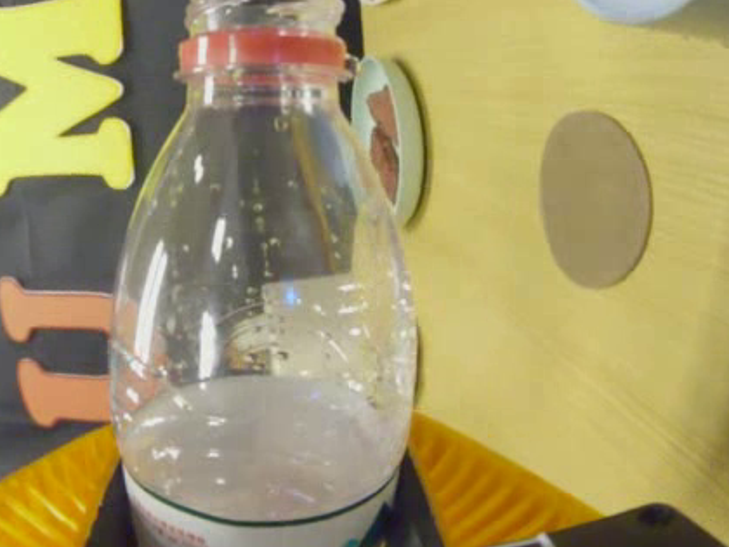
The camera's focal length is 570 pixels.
Euclidean the round brown coaster near (x=596, y=200)–point (x=693, y=459): 15.8 centimetres
distance camera to the round brown coaster near (x=596, y=200): 28.2 centimetres
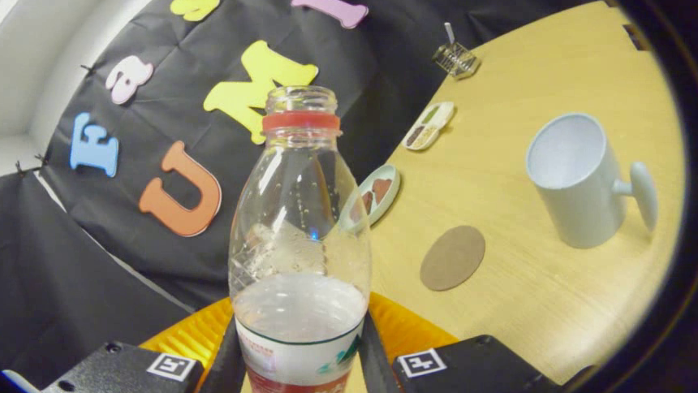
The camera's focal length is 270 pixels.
Euclidean the round brown coaster near (x=452, y=258)–the bottle near (x=299, y=255): 26.7 centimetres
distance camera to the round brown coaster near (x=452, y=258): 30.3 centimetres
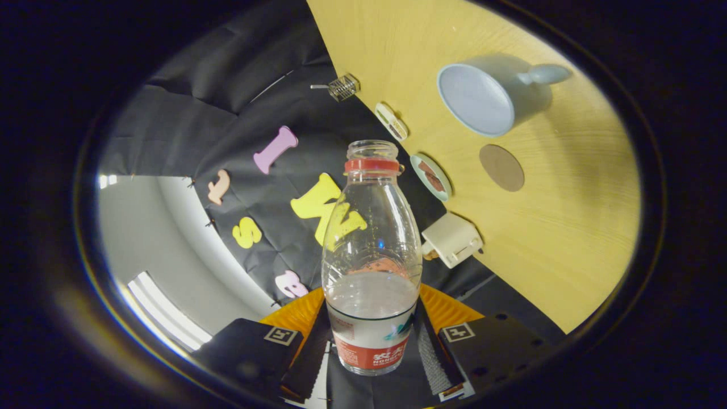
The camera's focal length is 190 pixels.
Euclidean the white toy toaster near (x=452, y=239)–the round brown coaster near (x=501, y=167): 34.9 centimetres
distance camera to the white toy toaster near (x=452, y=239): 54.1 centimetres
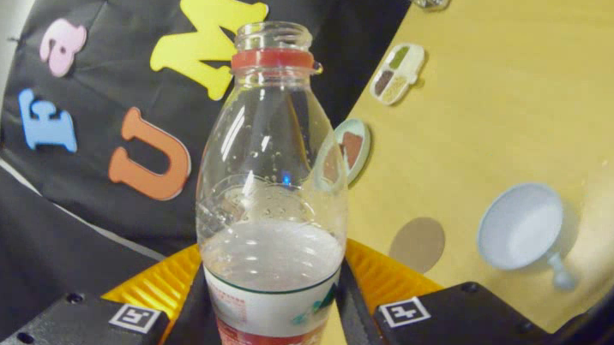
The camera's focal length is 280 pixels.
Euclidean the bottle near (x=272, y=216)–the round coaster near (x=418, y=244): 32.4 centimetres
distance camera to point (x=297, y=57): 9.2 centimetres
